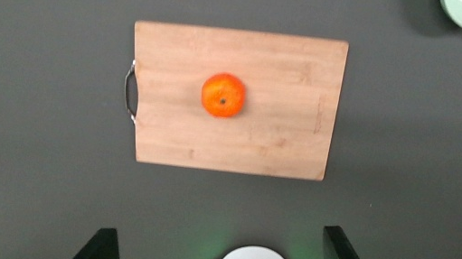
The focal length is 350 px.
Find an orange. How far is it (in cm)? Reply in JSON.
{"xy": [222, 95], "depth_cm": 51.1}
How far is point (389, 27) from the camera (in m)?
0.535
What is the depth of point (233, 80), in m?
0.528
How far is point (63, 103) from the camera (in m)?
0.595
